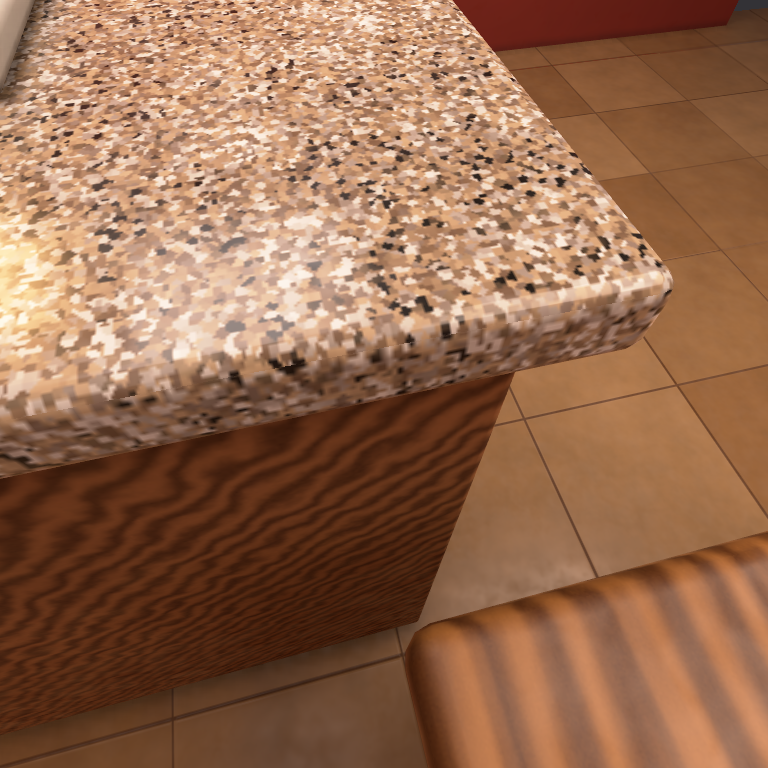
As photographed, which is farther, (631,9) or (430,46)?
(631,9)

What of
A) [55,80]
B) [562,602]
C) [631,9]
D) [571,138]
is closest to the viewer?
[562,602]

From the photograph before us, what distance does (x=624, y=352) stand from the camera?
4.636ft

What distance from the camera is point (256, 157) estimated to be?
0.251m

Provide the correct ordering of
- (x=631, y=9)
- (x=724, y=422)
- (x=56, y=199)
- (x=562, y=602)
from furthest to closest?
(x=631, y=9)
(x=724, y=422)
(x=562, y=602)
(x=56, y=199)

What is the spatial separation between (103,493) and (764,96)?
9.916 feet

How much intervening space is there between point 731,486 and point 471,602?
704mm

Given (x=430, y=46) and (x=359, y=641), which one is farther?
(x=359, y=641)

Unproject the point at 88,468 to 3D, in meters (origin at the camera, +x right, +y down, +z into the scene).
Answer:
(-0.147, 0.042, 0.244)

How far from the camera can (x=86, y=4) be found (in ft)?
1.173

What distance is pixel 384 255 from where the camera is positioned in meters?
0.211

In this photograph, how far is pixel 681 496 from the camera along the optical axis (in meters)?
1.174

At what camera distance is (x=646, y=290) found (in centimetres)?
20.5

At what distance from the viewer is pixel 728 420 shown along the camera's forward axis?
4.230ft

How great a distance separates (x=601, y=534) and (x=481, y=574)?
0.974 feet

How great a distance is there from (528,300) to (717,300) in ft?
5.458

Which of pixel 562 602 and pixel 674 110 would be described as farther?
pixel 674 110

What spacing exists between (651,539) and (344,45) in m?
1.168

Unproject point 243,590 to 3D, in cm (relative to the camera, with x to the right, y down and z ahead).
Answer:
(-14.2, 20.9, 49.8)

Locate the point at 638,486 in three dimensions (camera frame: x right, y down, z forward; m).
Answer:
(0.615, 0.248, 1.188)

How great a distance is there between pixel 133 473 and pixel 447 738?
7.90 inches

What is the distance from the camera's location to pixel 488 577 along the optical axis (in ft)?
3.515

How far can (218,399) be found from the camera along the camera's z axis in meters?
0.190
